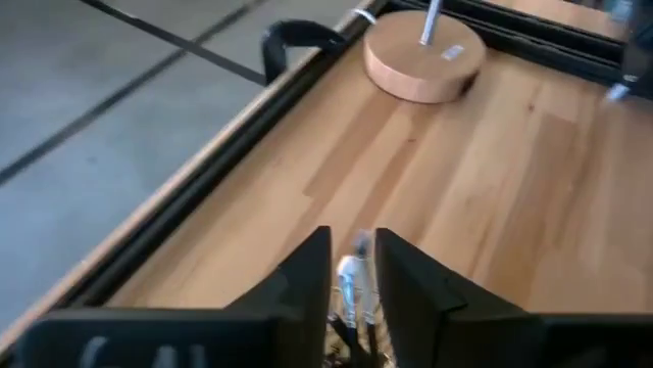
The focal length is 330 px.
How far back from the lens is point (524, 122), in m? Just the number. 0.362
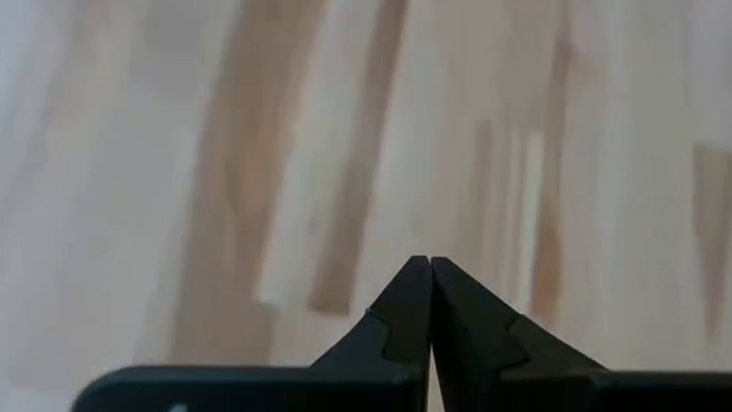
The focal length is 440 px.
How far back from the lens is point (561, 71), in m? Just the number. 0.247
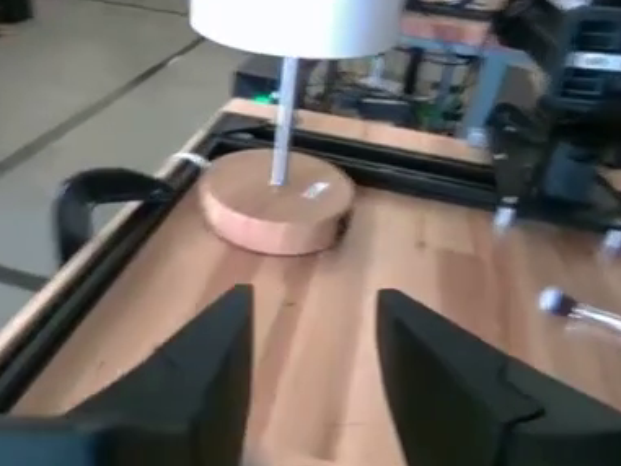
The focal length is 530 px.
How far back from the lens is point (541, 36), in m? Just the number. 0.373
